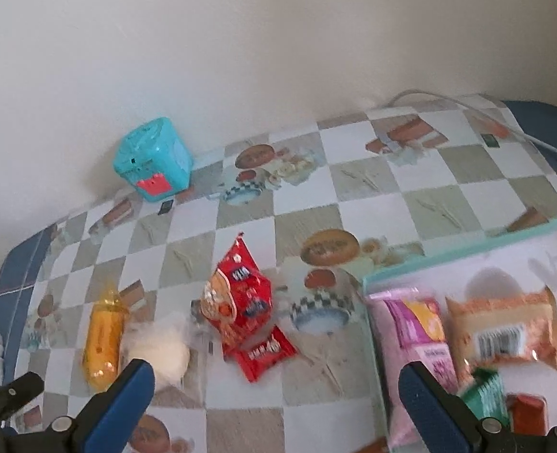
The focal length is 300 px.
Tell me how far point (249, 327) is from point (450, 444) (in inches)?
6.79

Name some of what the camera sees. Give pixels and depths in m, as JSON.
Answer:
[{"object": "long packet", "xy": [104, 340], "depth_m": 0.218}, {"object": "tabletop", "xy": [250, 441], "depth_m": 0.178}, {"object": "box", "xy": [152, 158], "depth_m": 0.324}, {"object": "tray", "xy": [504, 244], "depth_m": 0.194}, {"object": "puffy packet", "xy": [166, 352], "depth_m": 0.210}]

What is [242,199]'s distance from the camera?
13.32 inches

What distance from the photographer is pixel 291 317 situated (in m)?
0.234

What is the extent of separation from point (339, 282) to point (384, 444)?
0.445ft

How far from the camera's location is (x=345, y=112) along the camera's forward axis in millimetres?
383

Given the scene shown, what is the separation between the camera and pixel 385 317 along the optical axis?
0.172 metres

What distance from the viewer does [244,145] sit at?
396 mm

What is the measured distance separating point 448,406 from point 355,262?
18.6 cm

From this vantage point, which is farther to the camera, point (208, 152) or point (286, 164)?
point (208, 152)

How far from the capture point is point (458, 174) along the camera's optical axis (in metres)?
0.275

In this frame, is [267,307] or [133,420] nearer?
[133,420]

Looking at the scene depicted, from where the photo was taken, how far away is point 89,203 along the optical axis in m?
0.461

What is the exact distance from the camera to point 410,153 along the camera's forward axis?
31.1 cm

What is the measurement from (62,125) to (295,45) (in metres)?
0.354

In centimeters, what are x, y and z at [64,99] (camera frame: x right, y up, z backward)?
(-30.5, 20.1, -31.9)

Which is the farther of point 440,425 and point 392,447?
point 392,447

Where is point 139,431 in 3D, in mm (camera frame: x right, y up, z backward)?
(-131, -183, -200)
